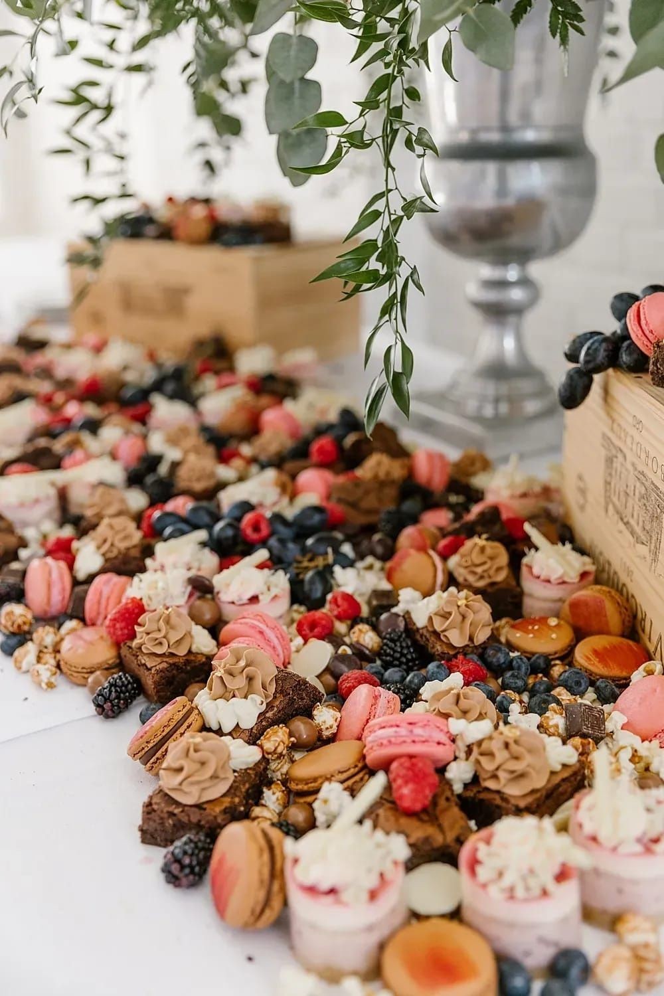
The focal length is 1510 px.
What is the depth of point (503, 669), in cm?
75.4
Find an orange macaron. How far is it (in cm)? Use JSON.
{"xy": [248, 874], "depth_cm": 59.7}
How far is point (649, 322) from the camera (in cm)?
75.0
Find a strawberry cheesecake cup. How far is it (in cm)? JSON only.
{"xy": [346, 892], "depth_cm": 57.5}
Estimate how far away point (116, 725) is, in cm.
74.3
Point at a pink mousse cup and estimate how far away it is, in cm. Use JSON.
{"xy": [520, 915], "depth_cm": 57.0}
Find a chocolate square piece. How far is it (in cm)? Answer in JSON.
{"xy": [203, 815], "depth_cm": 64.0}
